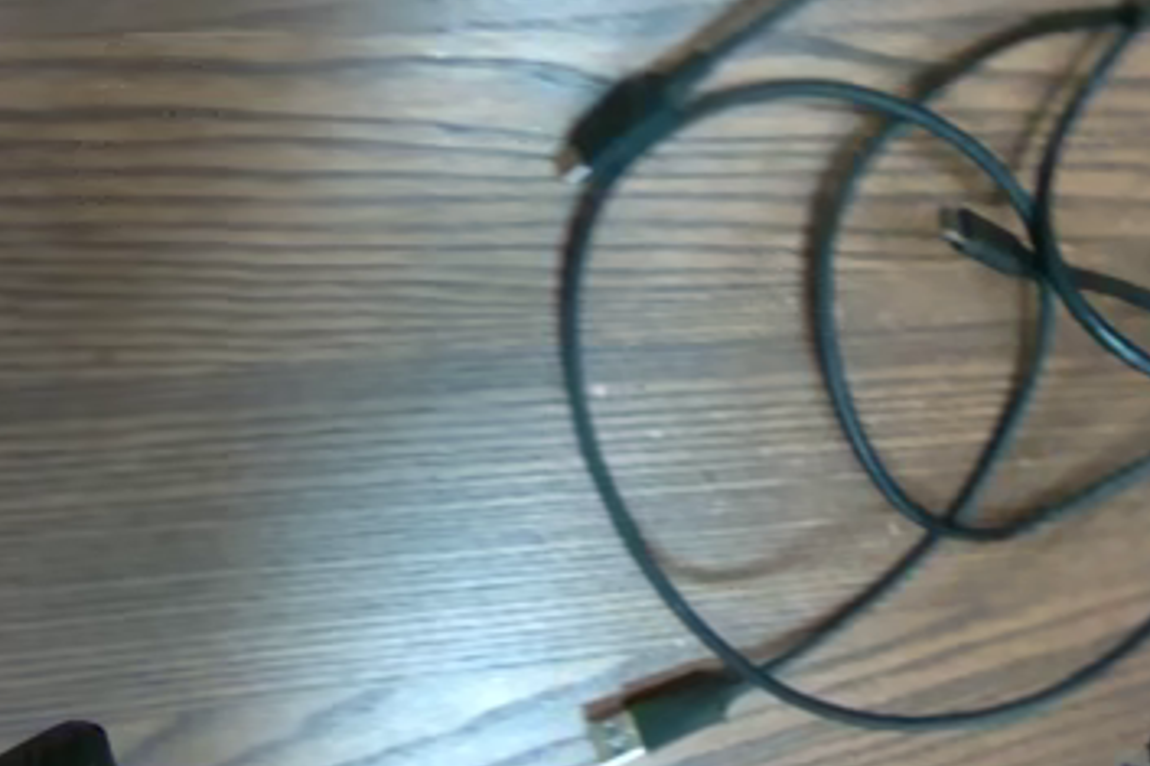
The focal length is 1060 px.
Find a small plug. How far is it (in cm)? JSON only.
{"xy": [679, 705], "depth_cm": 29.9}
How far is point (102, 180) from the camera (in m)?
0.222
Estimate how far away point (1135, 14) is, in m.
0.264
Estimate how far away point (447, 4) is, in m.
0.226
